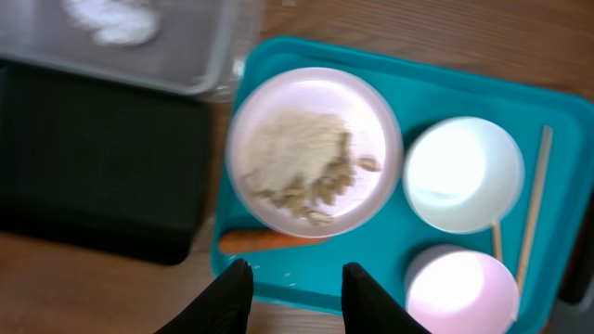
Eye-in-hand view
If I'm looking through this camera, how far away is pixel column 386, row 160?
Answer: I'd say 13.4 inches.
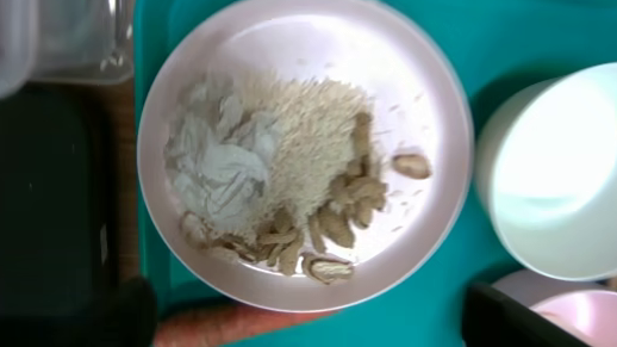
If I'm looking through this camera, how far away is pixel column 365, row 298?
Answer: I'd say 9.7 inches.
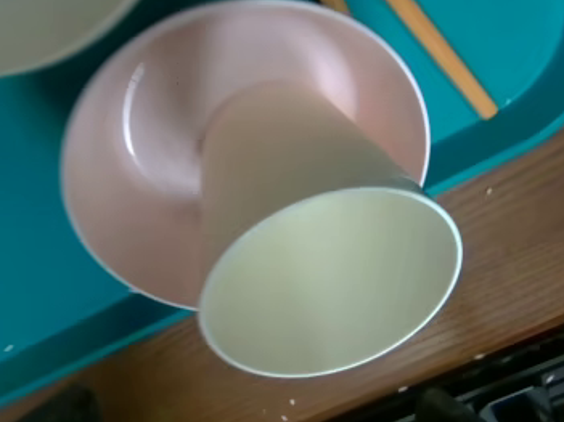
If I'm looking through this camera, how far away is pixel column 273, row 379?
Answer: I'd say 12.4 inches.
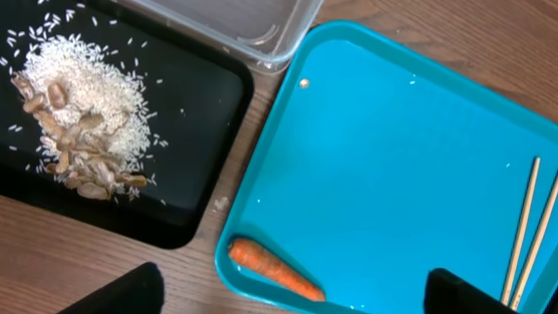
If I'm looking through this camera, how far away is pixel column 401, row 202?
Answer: I'd say 14.1 inches.
